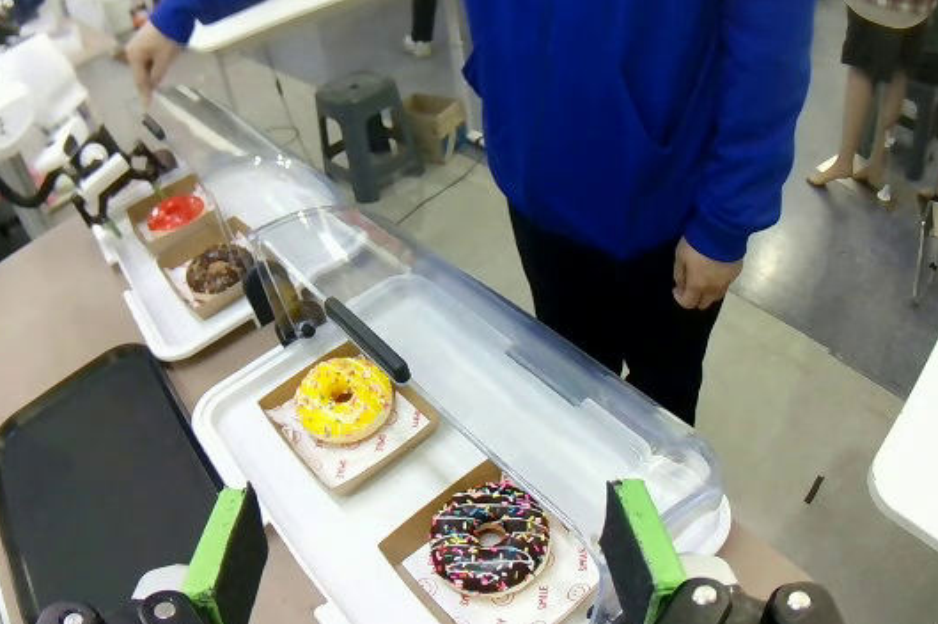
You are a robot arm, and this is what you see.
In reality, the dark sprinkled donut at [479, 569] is 9.0 cm wide.
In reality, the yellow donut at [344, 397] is 9.5 cm wide.
